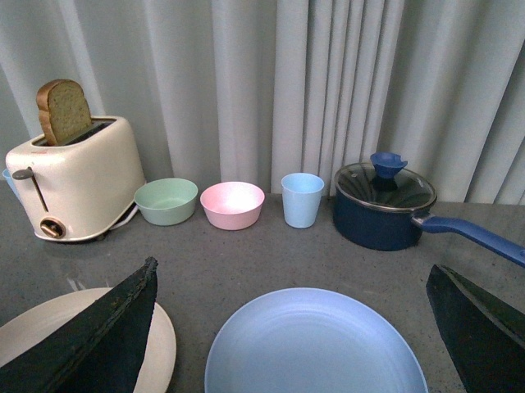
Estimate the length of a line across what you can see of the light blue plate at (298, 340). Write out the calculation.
Actual span ≈ 21.3 cm
Edges: (214, 340), (404, 340)
Span in pixels = 404 − 214 = 190 px
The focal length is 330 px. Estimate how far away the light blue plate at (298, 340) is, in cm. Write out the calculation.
Distance from the camera = focal length × actual span ÷ span in pixels = 330 × 21.3 ÷ 190 = 37.0 cm
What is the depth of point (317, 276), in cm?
49.0
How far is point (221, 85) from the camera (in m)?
0.592
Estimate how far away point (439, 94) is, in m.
0.574
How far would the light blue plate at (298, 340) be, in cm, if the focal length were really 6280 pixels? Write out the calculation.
Distance from the camera = focal length × actual span ÷ span in pixels = 6280 × 21.3 ÷ 190 = 704.0 cm
